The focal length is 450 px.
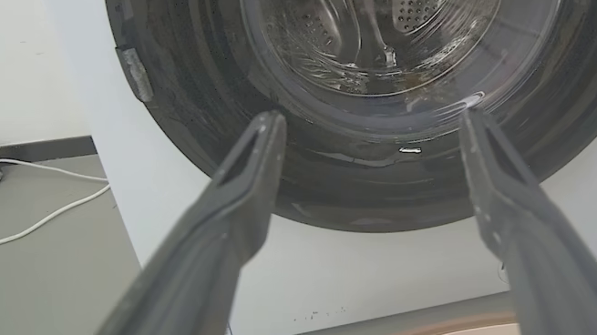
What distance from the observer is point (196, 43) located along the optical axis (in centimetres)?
39.0

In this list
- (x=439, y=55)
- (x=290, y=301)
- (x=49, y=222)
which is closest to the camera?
(x=439, y=55)

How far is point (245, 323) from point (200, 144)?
0.987 ft

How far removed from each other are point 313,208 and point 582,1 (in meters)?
0.34

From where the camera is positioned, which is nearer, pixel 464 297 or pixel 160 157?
pixel 160 157

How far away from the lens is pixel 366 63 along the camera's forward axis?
1.568 feet

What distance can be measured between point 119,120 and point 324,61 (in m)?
0.20

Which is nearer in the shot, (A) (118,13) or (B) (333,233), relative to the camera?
(A) (118,13)

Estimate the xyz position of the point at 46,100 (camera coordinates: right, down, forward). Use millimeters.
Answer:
(-572, -159, 1120)

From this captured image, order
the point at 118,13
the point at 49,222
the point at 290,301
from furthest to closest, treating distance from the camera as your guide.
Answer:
the point at 49,222
the point at 290,301
the point at 118,13

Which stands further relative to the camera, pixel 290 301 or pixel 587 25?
pixel 290 301

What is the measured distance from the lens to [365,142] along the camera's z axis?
1.580 feet

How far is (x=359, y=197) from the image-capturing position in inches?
19.29

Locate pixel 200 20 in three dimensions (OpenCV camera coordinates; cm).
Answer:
(-8.2, -12.4, 38.1)

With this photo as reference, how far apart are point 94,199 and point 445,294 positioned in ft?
2.48

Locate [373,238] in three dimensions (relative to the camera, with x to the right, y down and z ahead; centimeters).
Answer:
(9.4, 8.9, 56.7)

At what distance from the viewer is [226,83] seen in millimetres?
419

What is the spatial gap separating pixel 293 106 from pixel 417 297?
0.35m

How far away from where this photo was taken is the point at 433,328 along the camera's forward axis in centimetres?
48.7

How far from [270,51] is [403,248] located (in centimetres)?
30.8

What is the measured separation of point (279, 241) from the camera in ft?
1.82

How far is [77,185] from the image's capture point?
1.10m

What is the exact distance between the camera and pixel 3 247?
3.147 ft
